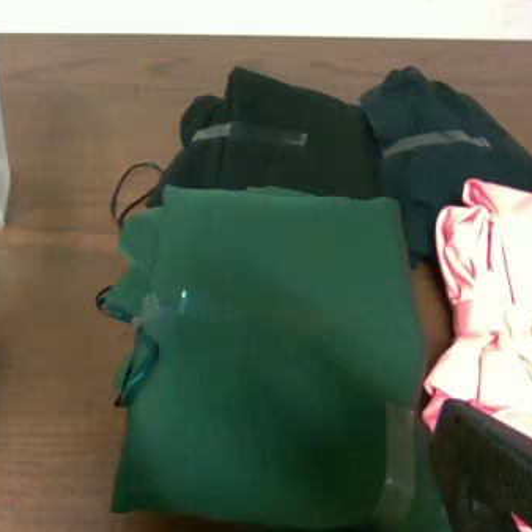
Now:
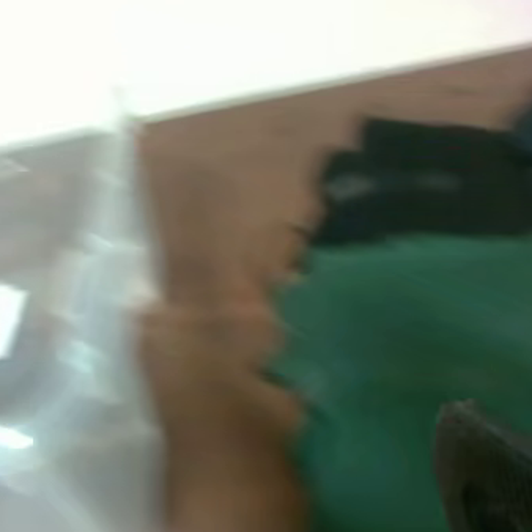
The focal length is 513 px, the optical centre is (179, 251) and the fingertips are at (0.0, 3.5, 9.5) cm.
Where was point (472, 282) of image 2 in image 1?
[310, 236]
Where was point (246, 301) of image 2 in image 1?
[94, 232]
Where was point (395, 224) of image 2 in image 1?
[246, 173]
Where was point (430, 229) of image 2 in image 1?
[277, 182]
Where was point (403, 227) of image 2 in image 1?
[253, 177]
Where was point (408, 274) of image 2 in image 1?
[251, 221]
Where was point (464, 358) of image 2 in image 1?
[294, 303]
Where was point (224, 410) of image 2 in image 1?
[55, 338]
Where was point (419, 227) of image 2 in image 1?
[269, 182]
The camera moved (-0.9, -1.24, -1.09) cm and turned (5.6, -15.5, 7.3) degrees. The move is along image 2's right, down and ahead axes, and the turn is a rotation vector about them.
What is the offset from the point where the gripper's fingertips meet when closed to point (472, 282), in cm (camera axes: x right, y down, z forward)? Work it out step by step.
Same point in image 1: (310, 236)
Lens distortion: small
With the camera's turn undone = (310, 236) rotated by (-5.6, 15.5, -7.3) degrees = (473, 259)
Disparity in y = 259 - 282 = -23 px
Pixels from centre = 259 - 251 = 8 px
Depth = (focal length × move down - pixels from centre × move ahead) / disparity = (513 × (-1.24) - 8 × (-1.09)) / (-23) = (-636.12 - (-8.72)) / (-23) = -627.4 / (-23) = 27.3 cm
Right of the camera ≈ 15.8 cm
Down from the camera ≈ 1.7 cm
From the fingertips = (right, down, depth) - fingertips = (15.8, 1.7, 27.3) - (0.0, 3.5, 9.5) = (15.8, -1.8, 17.8) cm
Between the fingers? no
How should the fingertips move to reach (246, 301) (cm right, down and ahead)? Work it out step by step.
Same point in image 1: (94, 232)
Lens distortion: small
With the camera's turn undone = (94, 232) rotated by (-5.6, 15.5, -7.3) degrees = (235, 284)
Disparity in y = 284 - 301 = -17 px
Pixels from centre = 284 - 251 = 33 px
Depth = (focal length × move down - pixels from centre × move ahead) / disparity = (513 × (-1.24) - 33 × (-1.09)) / (-17) = (-636.12 - (-35.97)) / (-17) = -600.15 / (-17) = 35.3 cm
Right of the camera = (x - centre x) × depth / focal length = (246 - 179) × 35.3 / 513 = 4.6 cm
Down from the camera = (y - centre y) × depth / focal length = (301 - 251) × 35.3 / 513 = 3.4 cm
From the fingertips = (right, down, depth) - fingertips = (4.6, 3.4, 35.3) - (0.0, 3.5, 9.5) = (4.6, -0.1, 25.8) cm
Between the fingers? no
